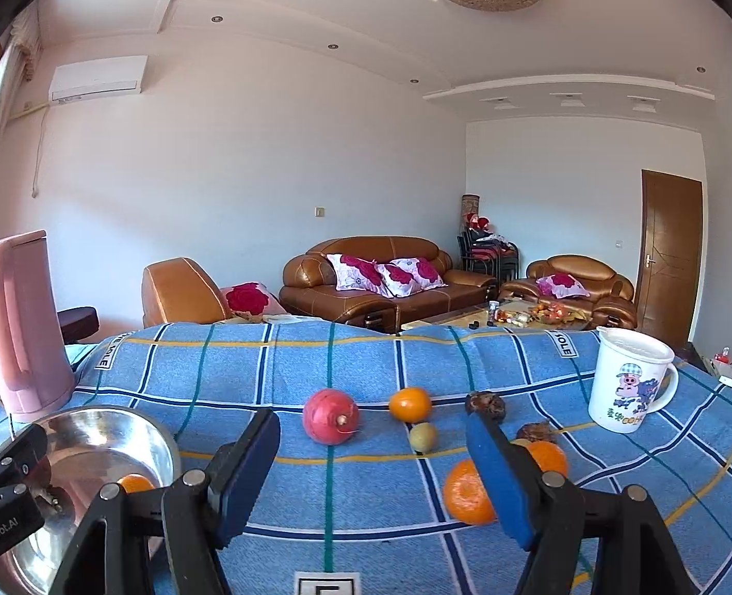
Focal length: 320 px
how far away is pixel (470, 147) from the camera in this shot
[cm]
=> 424.0 centimetres.
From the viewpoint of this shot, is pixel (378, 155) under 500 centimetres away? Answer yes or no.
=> Yes.
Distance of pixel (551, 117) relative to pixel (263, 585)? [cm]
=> 489.8 centimetres.
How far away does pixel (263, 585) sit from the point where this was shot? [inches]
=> 4.4 inches.
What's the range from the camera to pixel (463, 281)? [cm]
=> 331.7 centimetres.
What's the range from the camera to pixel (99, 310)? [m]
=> 1.691 metres.
